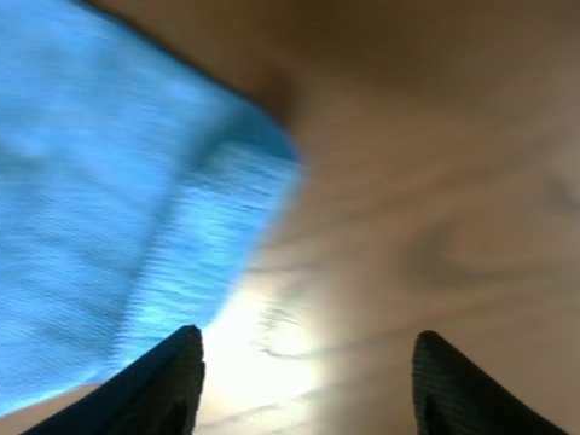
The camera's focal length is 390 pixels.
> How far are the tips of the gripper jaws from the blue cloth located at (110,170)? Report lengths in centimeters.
13.6cm.
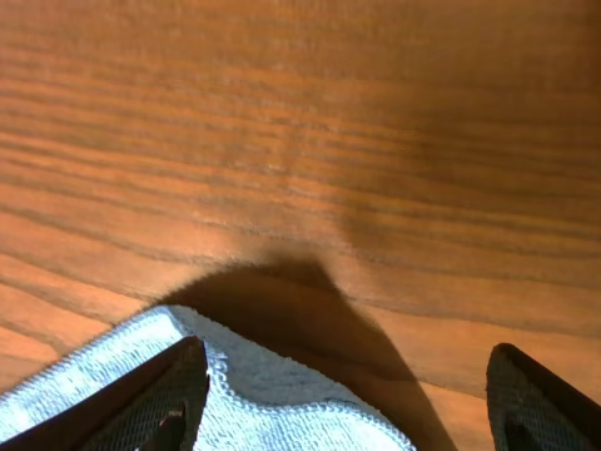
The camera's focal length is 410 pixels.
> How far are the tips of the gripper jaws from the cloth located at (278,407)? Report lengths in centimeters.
6.1cm.
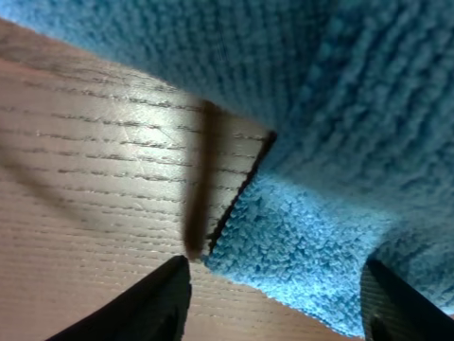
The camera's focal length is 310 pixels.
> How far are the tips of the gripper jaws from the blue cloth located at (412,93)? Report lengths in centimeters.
6.7cm.
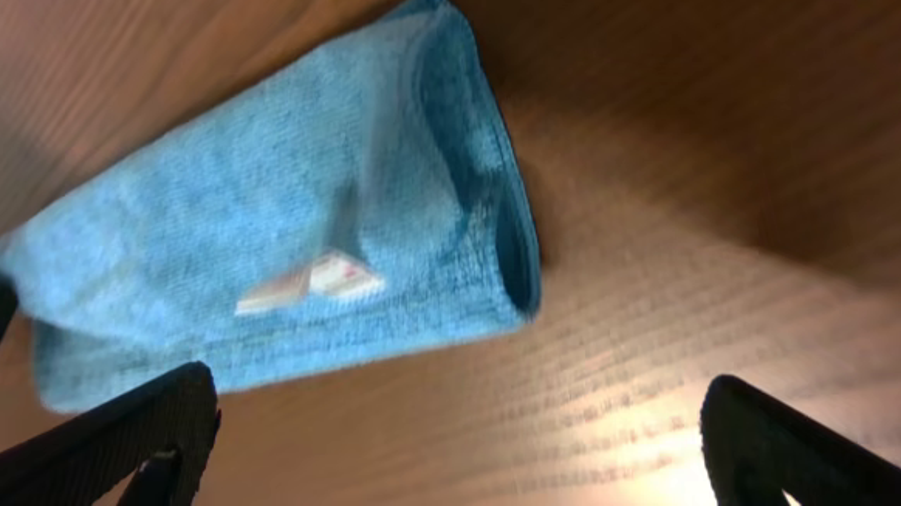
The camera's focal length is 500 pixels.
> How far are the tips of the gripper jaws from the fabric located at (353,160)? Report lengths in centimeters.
7.9cm.
